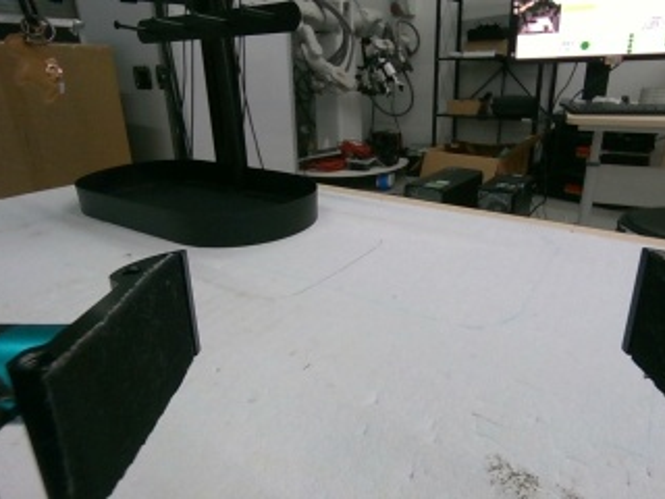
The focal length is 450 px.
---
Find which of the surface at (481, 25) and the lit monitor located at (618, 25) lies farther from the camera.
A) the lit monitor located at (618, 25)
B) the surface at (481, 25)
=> B
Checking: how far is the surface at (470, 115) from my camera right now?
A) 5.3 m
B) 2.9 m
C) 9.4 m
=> B
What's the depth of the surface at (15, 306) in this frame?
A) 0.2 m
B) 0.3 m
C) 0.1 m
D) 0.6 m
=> B
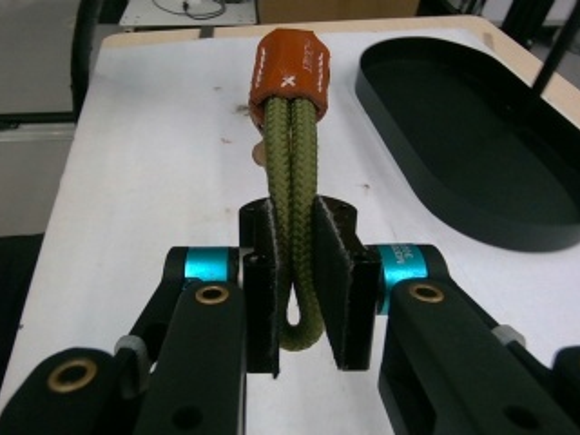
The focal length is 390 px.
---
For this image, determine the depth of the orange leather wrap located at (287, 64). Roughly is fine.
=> 0.1 m
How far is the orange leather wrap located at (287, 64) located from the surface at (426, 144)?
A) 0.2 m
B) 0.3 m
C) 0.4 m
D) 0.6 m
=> B
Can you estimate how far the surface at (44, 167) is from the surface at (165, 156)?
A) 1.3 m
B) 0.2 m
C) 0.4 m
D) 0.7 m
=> A
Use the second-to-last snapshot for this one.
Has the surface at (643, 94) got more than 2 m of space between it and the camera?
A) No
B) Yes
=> A
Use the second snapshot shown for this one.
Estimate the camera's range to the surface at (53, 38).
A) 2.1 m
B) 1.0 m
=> A
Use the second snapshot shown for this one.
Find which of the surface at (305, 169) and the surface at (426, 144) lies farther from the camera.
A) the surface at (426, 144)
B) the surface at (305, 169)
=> A
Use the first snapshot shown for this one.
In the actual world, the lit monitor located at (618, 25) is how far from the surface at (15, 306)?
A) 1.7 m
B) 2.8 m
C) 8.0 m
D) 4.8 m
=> A
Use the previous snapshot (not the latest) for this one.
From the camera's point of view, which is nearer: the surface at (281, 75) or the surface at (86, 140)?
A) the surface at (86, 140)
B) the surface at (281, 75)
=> A
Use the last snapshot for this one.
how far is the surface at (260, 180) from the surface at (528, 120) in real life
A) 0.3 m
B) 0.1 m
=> A
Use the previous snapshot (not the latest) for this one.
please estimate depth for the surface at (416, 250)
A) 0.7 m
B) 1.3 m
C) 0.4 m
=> C
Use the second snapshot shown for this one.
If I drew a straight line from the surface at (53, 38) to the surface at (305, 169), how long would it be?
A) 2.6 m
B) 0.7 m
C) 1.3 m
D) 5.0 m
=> A
